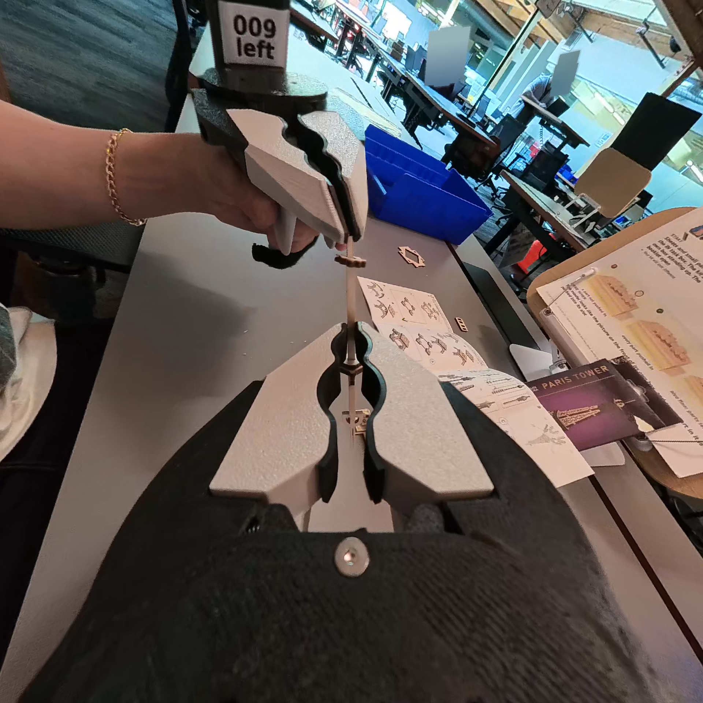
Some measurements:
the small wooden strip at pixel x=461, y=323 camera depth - 52 cm.
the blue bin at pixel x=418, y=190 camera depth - 58 cm.
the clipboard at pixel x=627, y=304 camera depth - 40 cm.
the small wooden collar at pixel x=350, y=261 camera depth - 13 cm.
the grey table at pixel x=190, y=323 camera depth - 28 cm.
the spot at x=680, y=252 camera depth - 39 cm.
